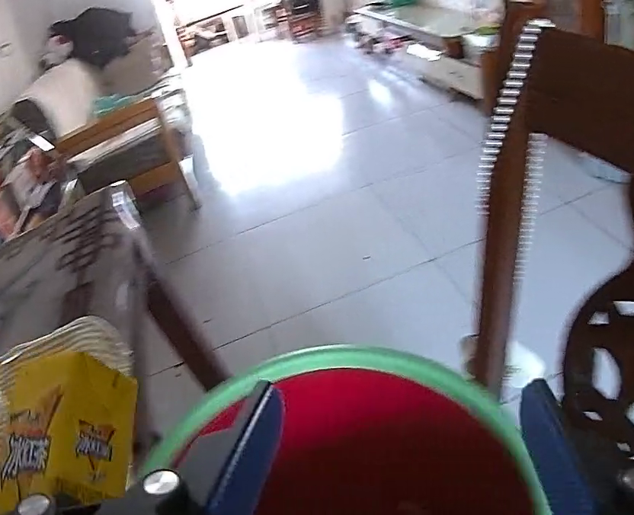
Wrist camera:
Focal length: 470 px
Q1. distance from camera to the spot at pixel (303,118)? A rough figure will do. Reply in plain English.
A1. Along the camera's viewing axis, the spot at pixel (303,118) is 111 in out.

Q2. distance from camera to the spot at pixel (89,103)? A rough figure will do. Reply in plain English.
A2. Along the camera's viewing axis, the spot at pixel (89,103) is 100 in out.

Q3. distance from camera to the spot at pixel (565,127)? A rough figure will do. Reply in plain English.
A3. Along the camera's viewing axis, the spot at pixel (565,127) is 12 in out.

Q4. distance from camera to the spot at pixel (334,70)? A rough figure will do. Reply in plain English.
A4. Along the camera's viewing axis, the spot at pixel (334,70) is 136 in out.

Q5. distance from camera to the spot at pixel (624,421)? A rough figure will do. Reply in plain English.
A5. Along the camera's viewing axis, the spot at pixel (624,421) is 13 in out.

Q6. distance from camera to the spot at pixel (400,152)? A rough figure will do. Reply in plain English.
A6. Along the camera's viewing axis, the spot at pixel (400,152) is 85 in out.

